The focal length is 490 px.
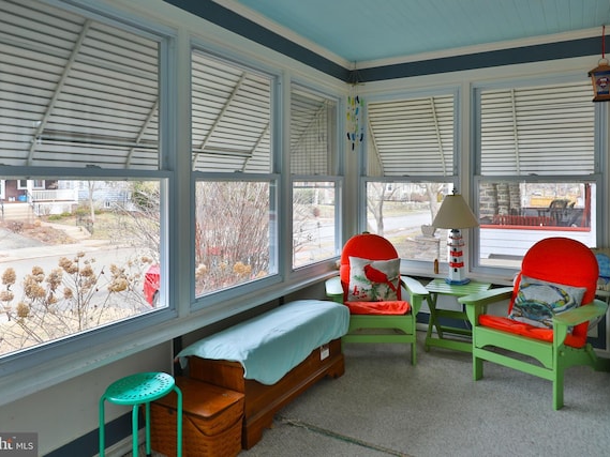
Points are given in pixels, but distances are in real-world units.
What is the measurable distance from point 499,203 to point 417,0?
6.30 ft

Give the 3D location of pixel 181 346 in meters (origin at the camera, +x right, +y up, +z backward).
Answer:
(-0.74, -0.71, -2.93)

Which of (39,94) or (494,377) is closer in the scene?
(39,94)

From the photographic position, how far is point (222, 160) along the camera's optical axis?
128 inches

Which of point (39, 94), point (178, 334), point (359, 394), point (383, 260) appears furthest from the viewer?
point (383, 260)

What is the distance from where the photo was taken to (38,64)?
84.2 inches

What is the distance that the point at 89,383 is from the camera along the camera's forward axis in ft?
7.88

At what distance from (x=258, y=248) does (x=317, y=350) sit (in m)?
0.87

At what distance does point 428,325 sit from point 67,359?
2.96 meters

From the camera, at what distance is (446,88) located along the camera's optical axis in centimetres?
436

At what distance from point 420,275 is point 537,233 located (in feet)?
3.48

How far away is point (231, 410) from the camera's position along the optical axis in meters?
2.47

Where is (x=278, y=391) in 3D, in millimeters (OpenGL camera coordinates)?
(-159, -969, -2895)

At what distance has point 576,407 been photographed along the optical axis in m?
3.00

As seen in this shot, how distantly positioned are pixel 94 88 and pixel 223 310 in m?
1.52

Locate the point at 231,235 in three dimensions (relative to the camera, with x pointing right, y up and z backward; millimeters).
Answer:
(-507, -51, -3338)

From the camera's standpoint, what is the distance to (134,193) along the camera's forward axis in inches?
103

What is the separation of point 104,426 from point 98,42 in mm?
1901

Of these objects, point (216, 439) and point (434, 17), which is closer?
point (216, 439)

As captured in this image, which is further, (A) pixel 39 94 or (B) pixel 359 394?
(B) pixel 359 394

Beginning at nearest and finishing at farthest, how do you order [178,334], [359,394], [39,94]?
[39,94] → [178,334] → [359,394]

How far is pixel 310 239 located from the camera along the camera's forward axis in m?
4.28

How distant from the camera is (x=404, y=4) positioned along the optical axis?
10.5ft
